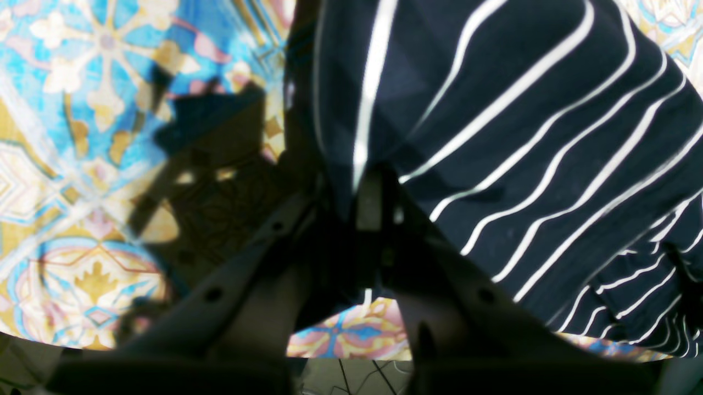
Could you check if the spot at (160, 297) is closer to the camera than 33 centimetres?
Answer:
Yes
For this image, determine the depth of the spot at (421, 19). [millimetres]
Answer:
117 millimetres
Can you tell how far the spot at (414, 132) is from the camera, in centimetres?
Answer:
13.3 centimetres
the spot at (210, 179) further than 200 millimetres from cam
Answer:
No
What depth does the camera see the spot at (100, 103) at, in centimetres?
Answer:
11.6 centimetres
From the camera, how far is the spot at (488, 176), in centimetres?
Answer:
15.0 centimetres
